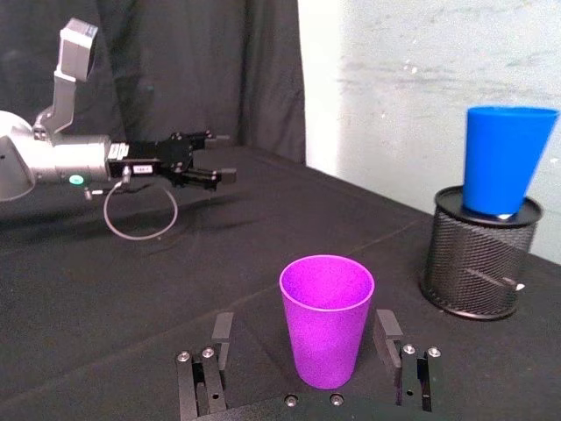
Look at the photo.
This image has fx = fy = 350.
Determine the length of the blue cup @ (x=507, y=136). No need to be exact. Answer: Roughly 9 centimeters at its longest.
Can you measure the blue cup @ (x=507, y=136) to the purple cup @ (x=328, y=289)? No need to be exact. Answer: I get 18 centimeters.
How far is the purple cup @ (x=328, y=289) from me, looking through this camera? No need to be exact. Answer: Roughly 27 centimeters from the viewpoint.
